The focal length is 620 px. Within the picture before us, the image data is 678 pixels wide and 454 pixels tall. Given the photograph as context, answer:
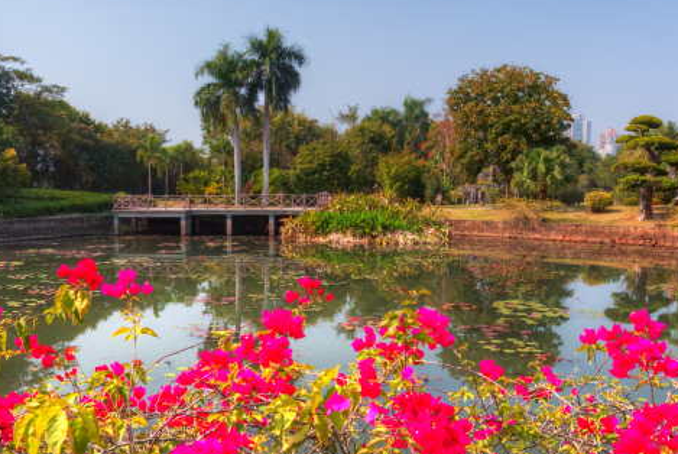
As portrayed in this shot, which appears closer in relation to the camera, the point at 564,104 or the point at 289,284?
the point at 289,284

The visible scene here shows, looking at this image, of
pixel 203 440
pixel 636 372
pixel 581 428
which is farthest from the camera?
pixel 636 372

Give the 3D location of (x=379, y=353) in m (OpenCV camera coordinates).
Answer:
(0.14, 0.47, 2.26)

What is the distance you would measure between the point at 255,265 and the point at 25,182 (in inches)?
757

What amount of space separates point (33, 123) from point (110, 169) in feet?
18.0

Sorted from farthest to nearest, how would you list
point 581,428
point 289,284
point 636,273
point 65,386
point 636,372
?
point 636,273
point 289,284
point 636,372
point 65,386
point 581,428

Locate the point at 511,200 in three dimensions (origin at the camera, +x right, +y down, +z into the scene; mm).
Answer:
(7961, -1088, 30457)

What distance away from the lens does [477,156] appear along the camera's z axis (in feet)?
103

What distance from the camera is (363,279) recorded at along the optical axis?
1453 cm

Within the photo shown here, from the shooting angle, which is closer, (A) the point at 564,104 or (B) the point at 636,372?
(B) the point at 636,372

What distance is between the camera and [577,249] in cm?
2252

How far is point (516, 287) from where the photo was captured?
13.4 meters

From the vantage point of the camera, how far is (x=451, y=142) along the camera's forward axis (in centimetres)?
3718

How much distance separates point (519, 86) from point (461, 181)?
7.96 metres

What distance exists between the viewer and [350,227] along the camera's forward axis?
24.4 m

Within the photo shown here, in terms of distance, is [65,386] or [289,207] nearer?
[65,386]

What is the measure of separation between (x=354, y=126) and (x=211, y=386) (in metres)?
41.1

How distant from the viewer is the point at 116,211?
28.2 metres

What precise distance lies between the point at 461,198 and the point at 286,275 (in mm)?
23289

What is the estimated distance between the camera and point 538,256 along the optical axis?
20124 mm

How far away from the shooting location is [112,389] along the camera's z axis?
1980 mm

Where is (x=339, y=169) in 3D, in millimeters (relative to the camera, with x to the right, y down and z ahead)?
(-158, -2963, 34887)

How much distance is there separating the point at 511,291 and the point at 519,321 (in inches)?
128
